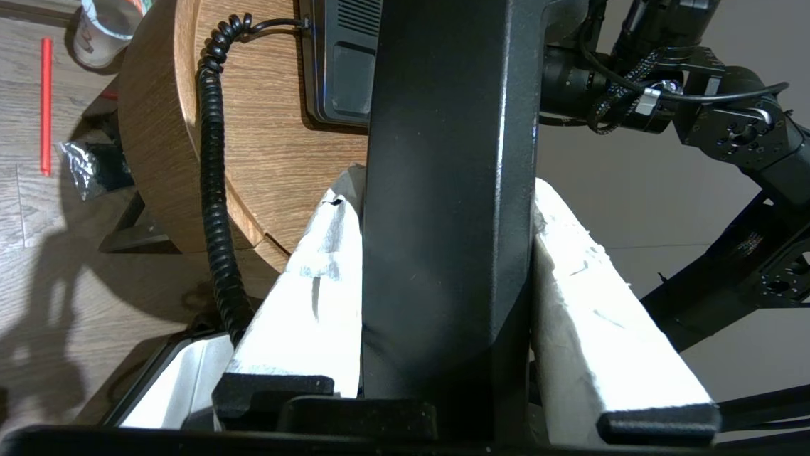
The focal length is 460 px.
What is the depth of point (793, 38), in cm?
69.7
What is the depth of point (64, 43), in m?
0.779
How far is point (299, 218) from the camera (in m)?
0.372
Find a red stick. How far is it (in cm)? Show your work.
Location: (45, 40)
Edge pixels: (45, 175), (46, 38)
Apparent size = √((46 − 45)² + (175 − 38)²) = 137 px
Actual size ≈ 23.6 cm
Distance = focal length × actual size / apparent size = 460 × 23.6 / 137 = 79.2 cm
